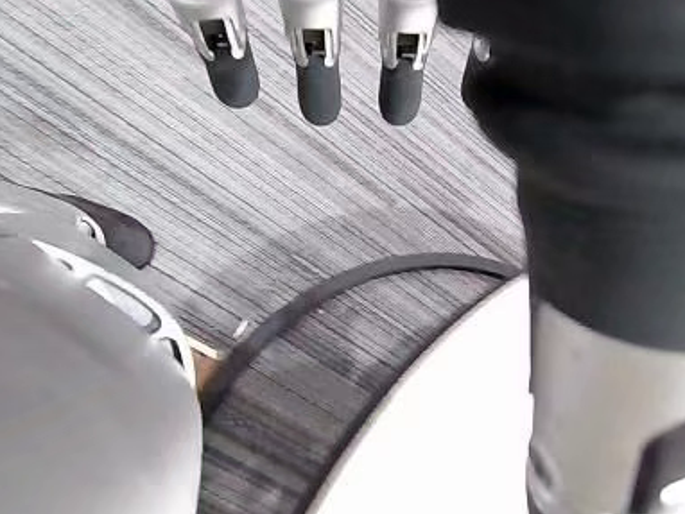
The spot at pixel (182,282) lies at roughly 57.1 centimetres from the camera.
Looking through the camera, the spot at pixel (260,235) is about 60.0 centimetres away.
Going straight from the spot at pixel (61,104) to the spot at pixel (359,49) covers 33.0 centimetres.
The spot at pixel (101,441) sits 15.7 centimetres from the camera.
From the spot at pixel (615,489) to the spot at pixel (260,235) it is 54.7 centimetres.
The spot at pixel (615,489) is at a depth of 7.0 centimetres.
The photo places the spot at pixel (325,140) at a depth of 63.1 centimetres.
